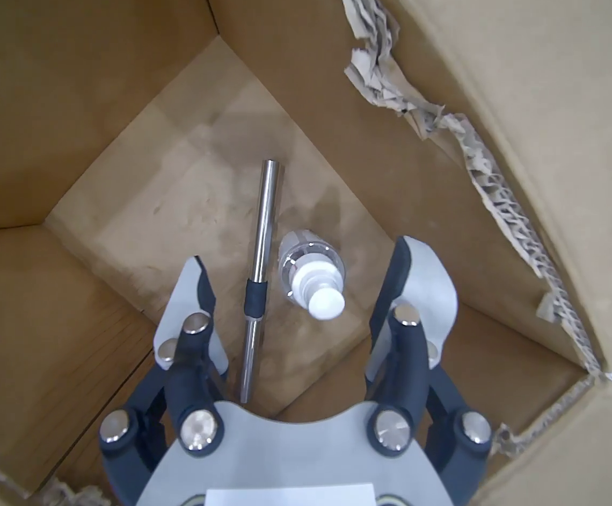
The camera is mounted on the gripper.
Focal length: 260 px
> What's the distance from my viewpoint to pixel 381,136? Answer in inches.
The camera is 4.8 inches from pixel 381,136.
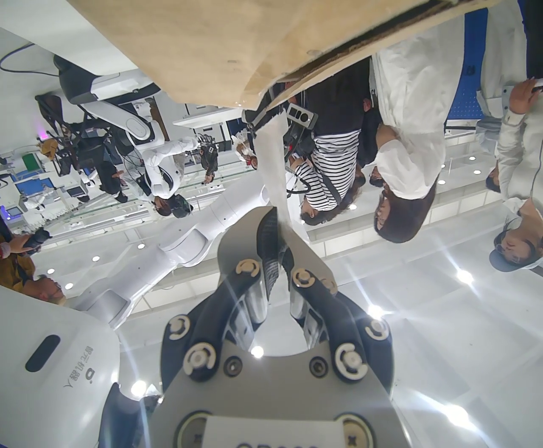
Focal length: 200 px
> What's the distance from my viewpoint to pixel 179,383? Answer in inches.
The camera is 2.1 inches from pixel 179,383.
